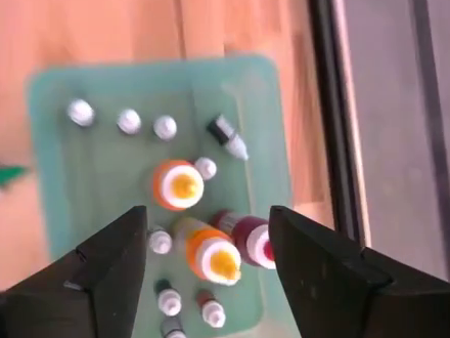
Tell me the distance from the viewpoint to the green tray at column 253, row 108. [meters] 0.320m.
Does the green tray at column 253, row 108 appear on the right-hand side relative to the gripper? (Y/N) Y.
